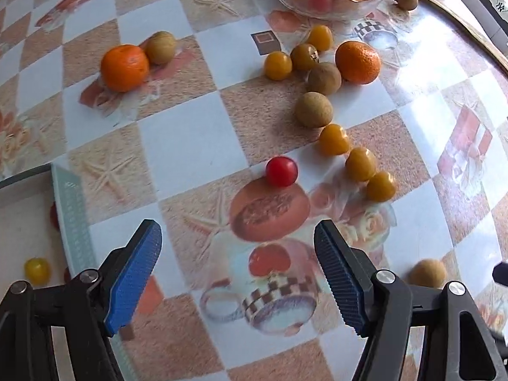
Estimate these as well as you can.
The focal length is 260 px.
**If the round tan fruit at (x=160, y=48) tows the brown fruit at (x=314, y=108) behind it, which way is the pair heading in the image, right or left?**
Left.

**With x increasing to the right across the image, is the x-coordinate of the round tan fruit at (x=160, y=48) less than that of the brown fruit at (x=314, y=108)?**
Yes.

